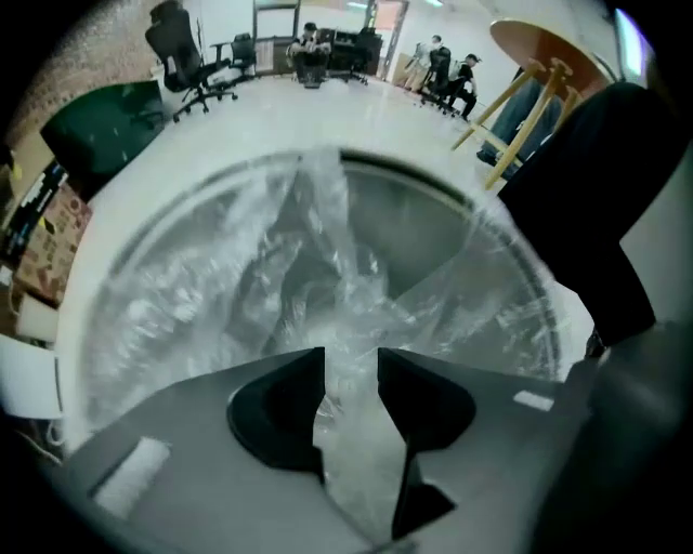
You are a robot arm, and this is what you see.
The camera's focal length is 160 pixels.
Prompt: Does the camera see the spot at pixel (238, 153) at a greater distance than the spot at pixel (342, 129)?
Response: no

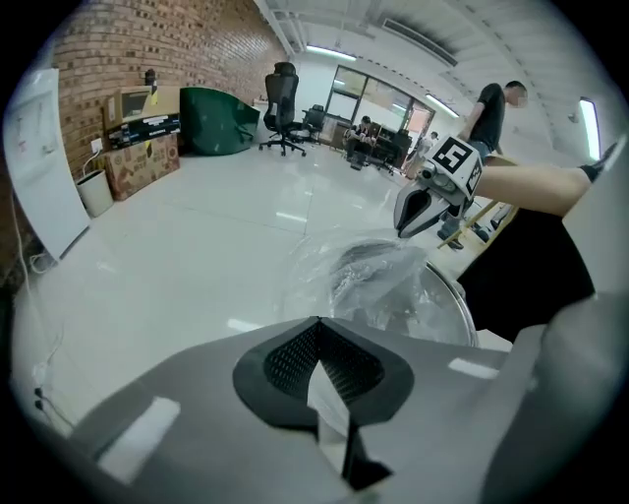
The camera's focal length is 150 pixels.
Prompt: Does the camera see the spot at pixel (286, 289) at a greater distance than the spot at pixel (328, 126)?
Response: no

